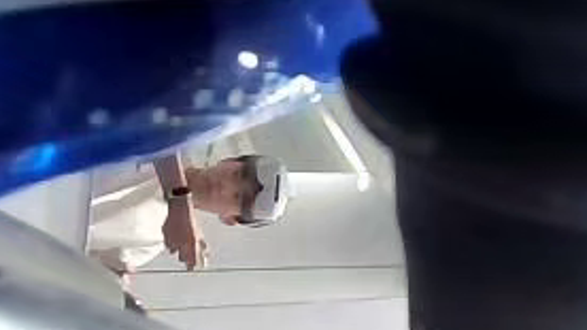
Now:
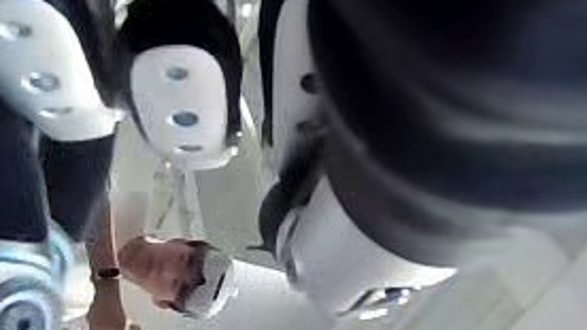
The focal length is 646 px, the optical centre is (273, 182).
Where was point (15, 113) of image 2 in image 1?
moved
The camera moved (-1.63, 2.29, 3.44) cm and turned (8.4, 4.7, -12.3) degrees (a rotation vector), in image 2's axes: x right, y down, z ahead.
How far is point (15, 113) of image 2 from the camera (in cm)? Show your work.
Same point in image 1: it moved, so can't triangulate
Depth by eye ≈ 11.3 cm
